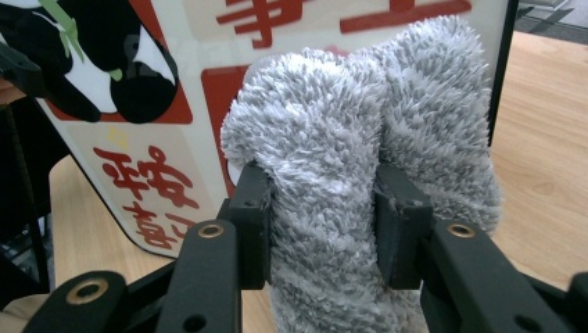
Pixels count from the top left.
Could you estimate how far point x=533, y=192 is from the camera?
a. 36.4 inches
b. 9.4 inches
c. 18.5 inches
b.

Which is nearer to the camera, would you say: the board located at x=139, y=104 or point x=441, y=269?
a. the board located at x=139, y=104
b. point x=441, y=269
b.

Point x=171, y=115 vs point x=337, y=282: is the first one farther from the camera?
a. Yes
b. No
a.

Is it point x=562, y=82 or the cloth located at x=347, y=160 that's closer to the camera?
a. point x=562, y=82
b. the cloth located at x=347, y=160
b.

Tell me the distance between the camera and point x=305, y=38.
a. 7.7 inches
b. 4.9 inches
b.

If I'm looking through this camera, how far away is point x=512, y=135?
a. 5.8 inches
b. 10.9 inches
b.

Can you estimate how far the cloth located at x=347, y=160 is from the board located at x=139, y=104?
a. 9.0 inches
b. 6.3 inches
c. 12.8 inches
b.

What is the direct line distance between point x=562, y=82 and point x=305, y=38?
a. 25.0 inches
b. 6.1 inches
c. 3.0 inches
d. 12.4 inches
d.

